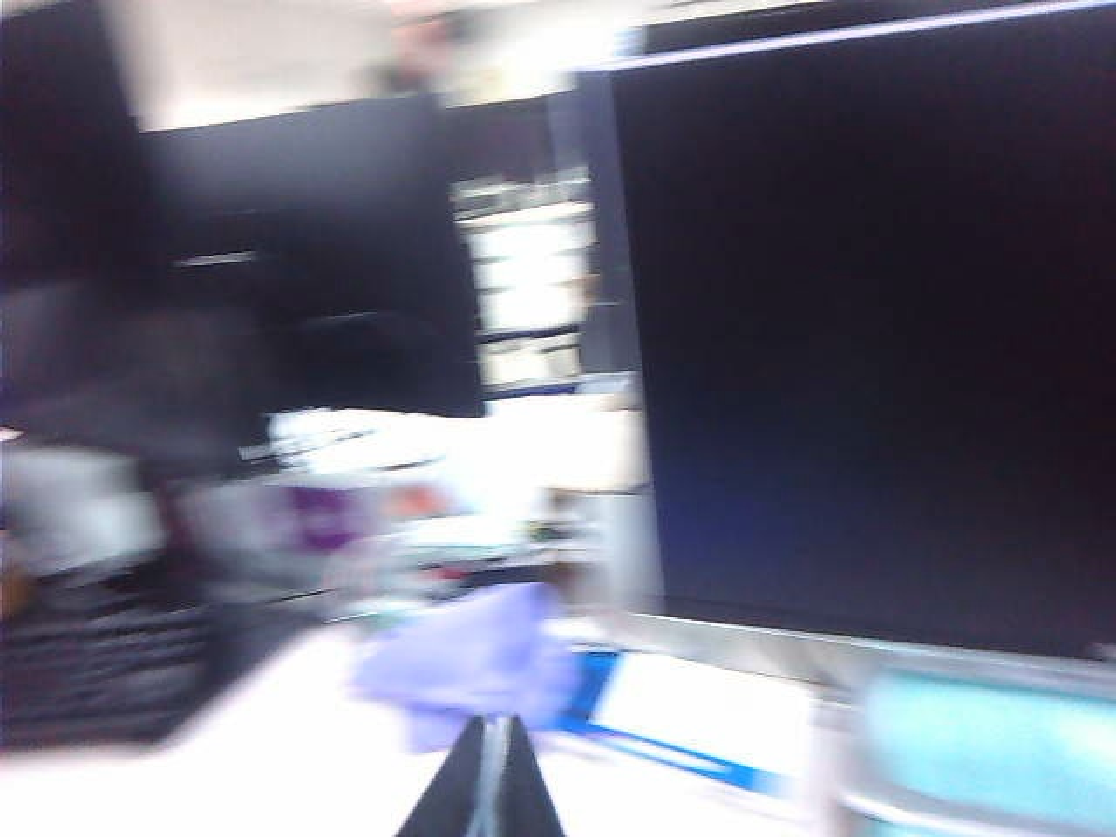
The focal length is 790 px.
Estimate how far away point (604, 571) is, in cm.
71.7
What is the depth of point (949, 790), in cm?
44.3
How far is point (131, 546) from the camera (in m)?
0.97
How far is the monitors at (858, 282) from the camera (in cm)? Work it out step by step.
True size: about 30.9 cm
Edges: (858, 40), (858, 635)
Size in pixels = 635 - 40 = 595 px
Depth = focal length * true size / size in pixels = 790 * 30.9 / 595 = 41.0 cm
